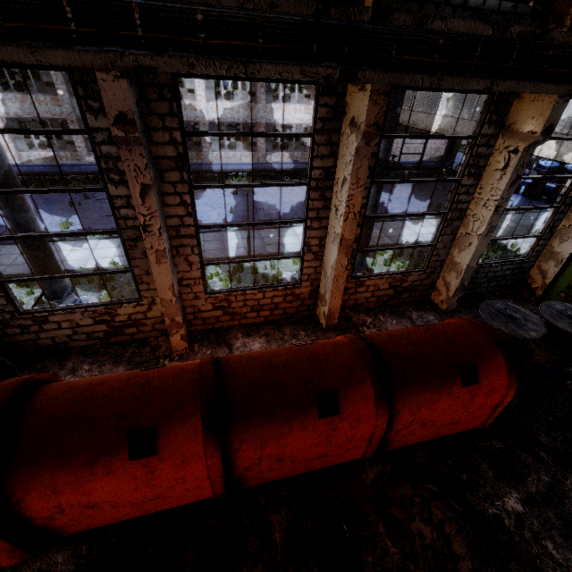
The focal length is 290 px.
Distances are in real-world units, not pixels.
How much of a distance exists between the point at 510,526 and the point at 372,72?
8632 millimetres

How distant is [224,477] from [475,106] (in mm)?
21976

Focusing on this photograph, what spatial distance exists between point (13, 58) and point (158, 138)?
7.09ft

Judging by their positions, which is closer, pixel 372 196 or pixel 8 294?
pixel 8 294

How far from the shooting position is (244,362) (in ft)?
17.5

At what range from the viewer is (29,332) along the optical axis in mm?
7465

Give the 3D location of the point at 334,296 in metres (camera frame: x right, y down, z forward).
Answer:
(1.41, 0.30, 8.30)

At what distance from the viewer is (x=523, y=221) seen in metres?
19.2

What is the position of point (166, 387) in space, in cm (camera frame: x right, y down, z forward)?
(-200, 170, 480)

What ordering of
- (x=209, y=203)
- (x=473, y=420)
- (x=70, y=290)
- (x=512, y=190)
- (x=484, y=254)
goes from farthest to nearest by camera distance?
(x=209, y=203), (x=484, y=254), (x=70, y=290), (x=512, y=190), (x=473, y=420)

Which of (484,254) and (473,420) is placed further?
(484,254)

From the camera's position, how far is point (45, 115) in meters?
19.8

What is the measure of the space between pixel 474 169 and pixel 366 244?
11.7ft

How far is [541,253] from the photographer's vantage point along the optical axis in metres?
10.8

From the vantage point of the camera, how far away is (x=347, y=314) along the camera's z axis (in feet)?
31.9

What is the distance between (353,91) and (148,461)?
7626 mm

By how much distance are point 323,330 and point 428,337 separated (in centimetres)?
349

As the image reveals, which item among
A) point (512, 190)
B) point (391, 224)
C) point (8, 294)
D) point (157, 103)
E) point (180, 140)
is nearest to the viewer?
point (157, 103)

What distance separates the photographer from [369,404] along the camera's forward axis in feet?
17.0

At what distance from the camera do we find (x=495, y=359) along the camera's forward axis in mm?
5891

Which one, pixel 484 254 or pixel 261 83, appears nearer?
pixel 484 254

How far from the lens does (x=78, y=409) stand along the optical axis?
4.43 m

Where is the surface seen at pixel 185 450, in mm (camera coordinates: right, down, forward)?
(-1571, 2577, 4469)
